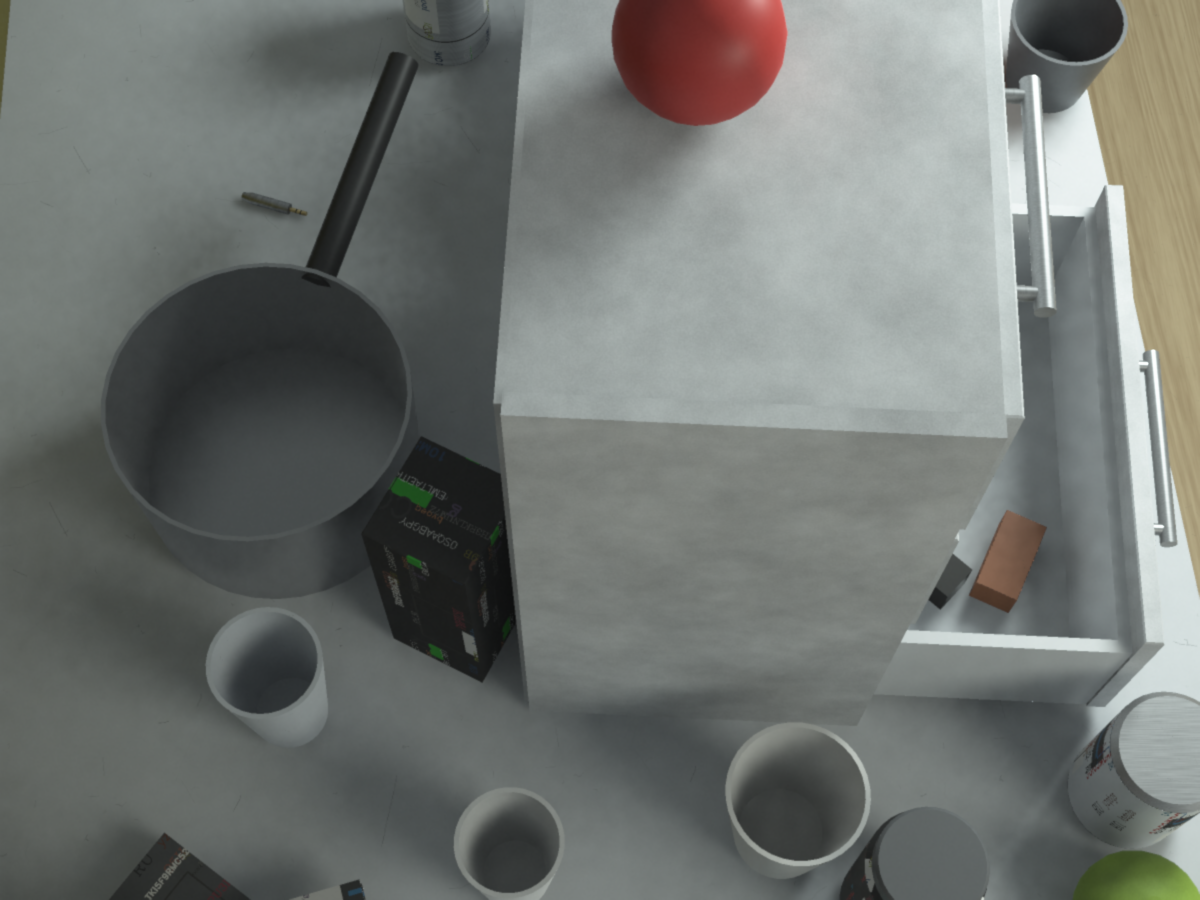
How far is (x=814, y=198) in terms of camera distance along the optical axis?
0.801 meters

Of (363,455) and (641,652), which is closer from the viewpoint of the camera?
(641,652)

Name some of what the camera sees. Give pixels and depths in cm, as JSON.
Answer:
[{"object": "cup", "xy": [270, 675], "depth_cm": 115.7}, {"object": "plug", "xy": [271, 203], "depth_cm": 131.8}]

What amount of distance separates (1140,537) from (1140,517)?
0.013 metres

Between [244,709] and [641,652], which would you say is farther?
[244,709]

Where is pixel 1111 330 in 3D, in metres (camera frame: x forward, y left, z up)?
(1.139, -0.332, 0.077)

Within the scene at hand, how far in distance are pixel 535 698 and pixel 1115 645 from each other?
1.196 feet

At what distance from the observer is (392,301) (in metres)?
1.294

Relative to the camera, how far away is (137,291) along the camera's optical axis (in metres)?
1.295

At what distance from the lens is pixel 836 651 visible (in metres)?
1.024

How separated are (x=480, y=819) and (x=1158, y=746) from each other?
0.409 metres

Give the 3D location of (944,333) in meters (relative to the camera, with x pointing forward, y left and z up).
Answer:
(0.772, -0.151, 0.051)

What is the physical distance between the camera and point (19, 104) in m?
1.363

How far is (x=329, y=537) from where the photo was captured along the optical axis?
1.122m

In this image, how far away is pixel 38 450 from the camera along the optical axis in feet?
4.073

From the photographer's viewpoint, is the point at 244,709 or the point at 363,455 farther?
the point at 363,455

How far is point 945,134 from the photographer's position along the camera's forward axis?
2.676 ft

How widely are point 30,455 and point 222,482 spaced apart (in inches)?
5.50
